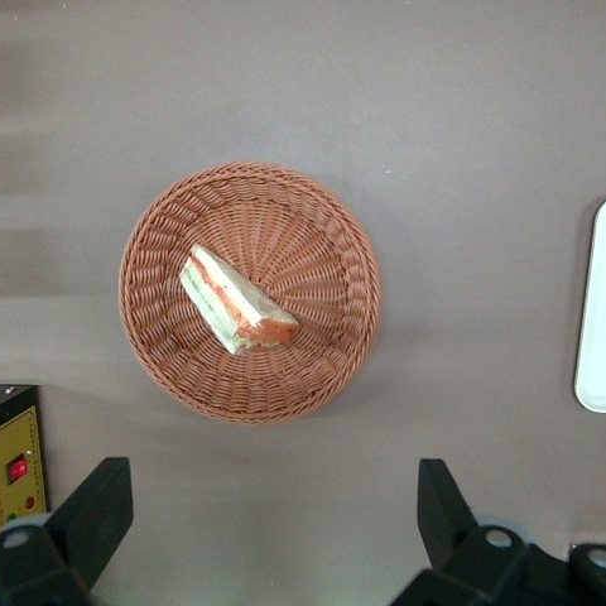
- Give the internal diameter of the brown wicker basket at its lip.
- About 273 millimeters
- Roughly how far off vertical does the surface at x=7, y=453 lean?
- About 0 degrees
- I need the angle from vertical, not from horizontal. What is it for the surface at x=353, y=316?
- About 37 degrees
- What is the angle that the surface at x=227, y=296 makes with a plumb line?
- About 48 degrees
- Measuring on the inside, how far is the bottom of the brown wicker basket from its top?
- About 41 millimeters
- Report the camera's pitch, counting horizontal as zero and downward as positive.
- About 81 degrees
